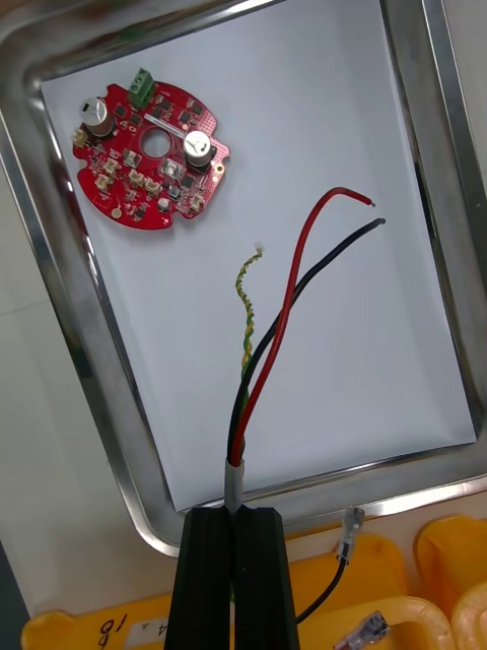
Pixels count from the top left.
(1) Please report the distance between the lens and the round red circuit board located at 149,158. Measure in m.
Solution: 0.245 m
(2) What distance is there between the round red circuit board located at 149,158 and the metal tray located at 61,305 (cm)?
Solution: 10.4 cm
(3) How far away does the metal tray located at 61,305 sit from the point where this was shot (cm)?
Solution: 24.0 cm
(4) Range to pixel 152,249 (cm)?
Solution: 26.2 cm
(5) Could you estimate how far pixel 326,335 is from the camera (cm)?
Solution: 26.4 cm
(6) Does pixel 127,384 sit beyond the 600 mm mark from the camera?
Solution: No
